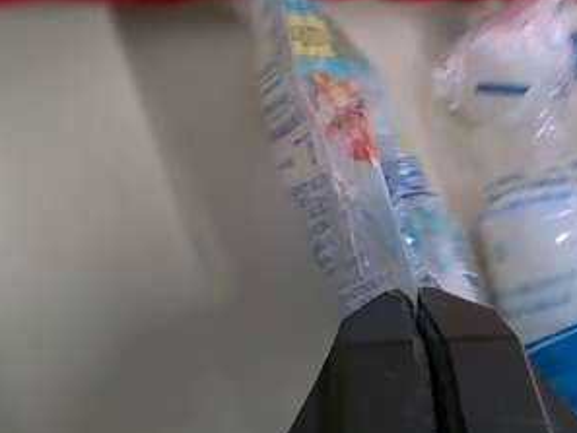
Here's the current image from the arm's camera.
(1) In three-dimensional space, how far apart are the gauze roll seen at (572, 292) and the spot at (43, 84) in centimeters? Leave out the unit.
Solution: 13
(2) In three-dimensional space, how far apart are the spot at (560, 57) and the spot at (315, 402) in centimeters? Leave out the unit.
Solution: 17
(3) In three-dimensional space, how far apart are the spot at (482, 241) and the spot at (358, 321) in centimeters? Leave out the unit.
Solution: 10
